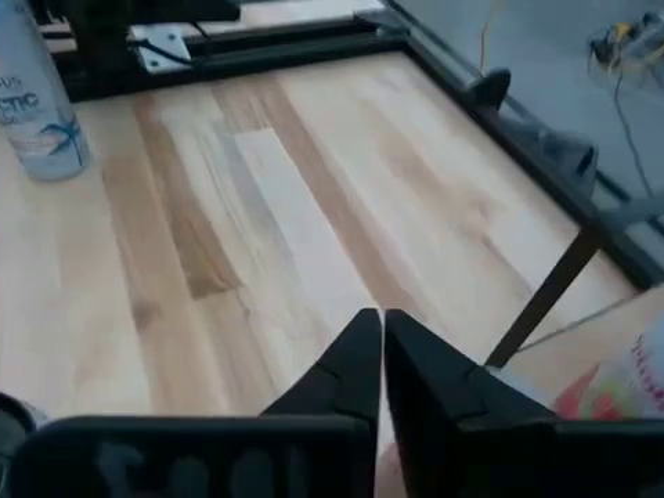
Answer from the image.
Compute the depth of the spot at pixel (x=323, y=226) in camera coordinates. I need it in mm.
409 millimetres
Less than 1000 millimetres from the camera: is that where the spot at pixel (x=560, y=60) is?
no
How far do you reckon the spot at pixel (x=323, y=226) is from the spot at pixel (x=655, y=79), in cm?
289 centimetres
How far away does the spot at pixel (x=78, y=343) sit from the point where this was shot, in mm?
318 millimetres
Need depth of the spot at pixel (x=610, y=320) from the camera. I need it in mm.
319 millimetres
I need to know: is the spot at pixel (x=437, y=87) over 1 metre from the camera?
no
